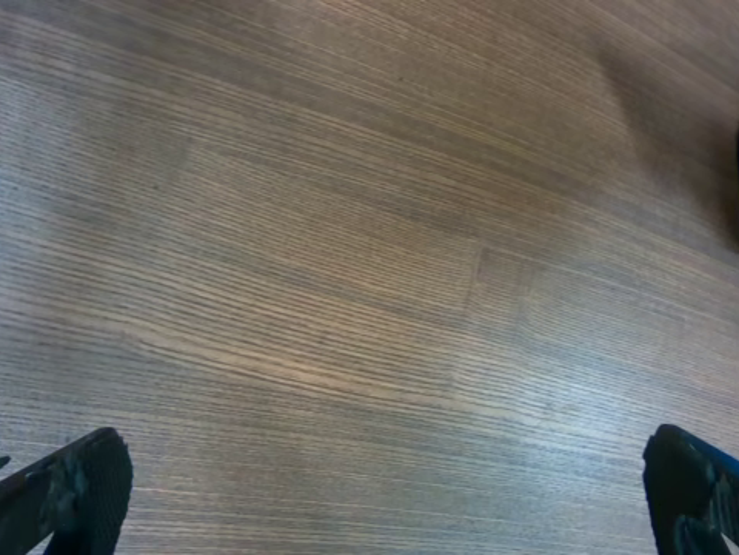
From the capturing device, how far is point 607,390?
31.0 cm

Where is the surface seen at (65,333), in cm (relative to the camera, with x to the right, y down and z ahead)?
(-13.1, 2.4, 22.0)

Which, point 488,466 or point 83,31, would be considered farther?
point 488,466

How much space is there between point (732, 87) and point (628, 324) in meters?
0.216

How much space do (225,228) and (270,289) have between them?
0.118 feet

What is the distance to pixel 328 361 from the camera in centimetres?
25.6

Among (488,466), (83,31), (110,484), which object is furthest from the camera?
(488,466)

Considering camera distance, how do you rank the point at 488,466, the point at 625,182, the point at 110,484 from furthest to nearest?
the point at 625,182 → the point at 488,466 → the point at 110,484

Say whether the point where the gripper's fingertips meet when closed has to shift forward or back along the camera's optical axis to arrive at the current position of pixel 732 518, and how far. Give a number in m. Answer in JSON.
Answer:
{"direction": "back", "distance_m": 0.029}

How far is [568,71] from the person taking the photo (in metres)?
0.320

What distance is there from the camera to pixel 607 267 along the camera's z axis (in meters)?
0.318

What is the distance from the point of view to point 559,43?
1.048ft

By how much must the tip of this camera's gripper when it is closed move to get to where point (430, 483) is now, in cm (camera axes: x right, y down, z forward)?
(2.9, 7.7, 17.3)

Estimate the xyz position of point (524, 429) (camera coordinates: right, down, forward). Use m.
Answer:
(0.091, 0.089, 0.288)

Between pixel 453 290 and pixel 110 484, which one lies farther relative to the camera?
pixel 453 290

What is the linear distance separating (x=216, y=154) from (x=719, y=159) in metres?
0.357

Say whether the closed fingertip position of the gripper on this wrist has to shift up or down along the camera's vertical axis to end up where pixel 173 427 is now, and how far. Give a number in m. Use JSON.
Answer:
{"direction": "down", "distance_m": 0.034}

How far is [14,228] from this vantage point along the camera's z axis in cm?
21.7

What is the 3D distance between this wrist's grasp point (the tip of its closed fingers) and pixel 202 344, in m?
0.164

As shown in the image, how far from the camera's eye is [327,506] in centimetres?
25.0

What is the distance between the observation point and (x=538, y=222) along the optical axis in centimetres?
30.3

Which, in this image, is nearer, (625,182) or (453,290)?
(453,290)

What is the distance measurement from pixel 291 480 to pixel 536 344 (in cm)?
15.8

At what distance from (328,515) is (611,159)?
0.280m

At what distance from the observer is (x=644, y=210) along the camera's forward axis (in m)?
0.332

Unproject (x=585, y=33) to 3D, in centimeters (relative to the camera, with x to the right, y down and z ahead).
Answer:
(14.5, -16.4, 32.7)

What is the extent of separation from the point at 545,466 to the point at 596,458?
38mm
